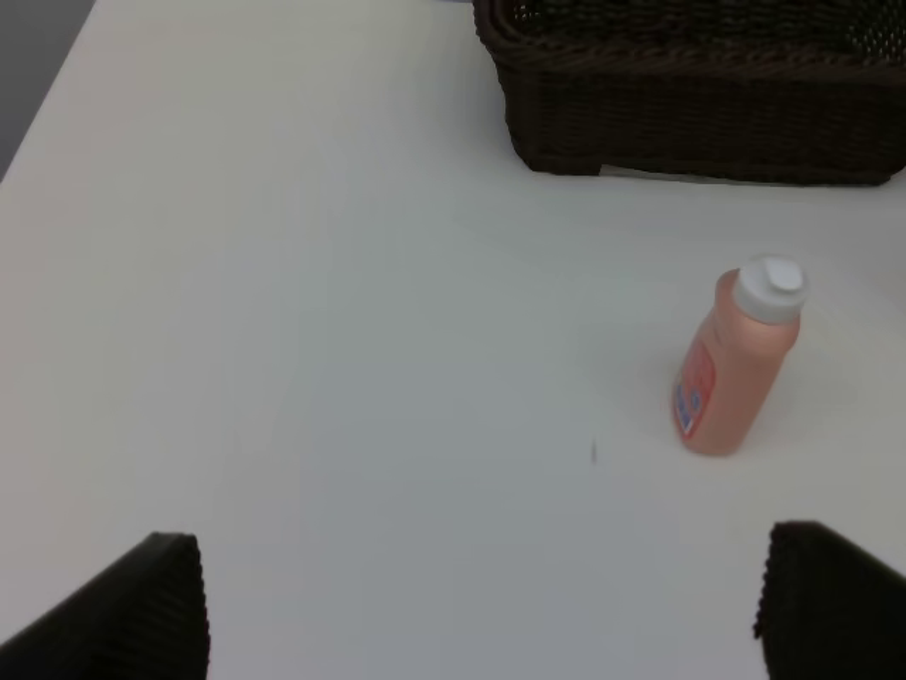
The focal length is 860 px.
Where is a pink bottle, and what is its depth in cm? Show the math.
Pixel: (736, 371)
Opposite edges: (695, 335), (780, 372)
Size in the image = sqrt((780 - 695)^2 + (372 - 335)^2) = 93 px
Physical size: about 3.9 cm
Distance = focal length * physical size / size in the image = 860 * 3.9 / 93 = 36.1 cm
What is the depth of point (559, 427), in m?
0.42
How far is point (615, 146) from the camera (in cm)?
50.5
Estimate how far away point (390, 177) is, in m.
0.53
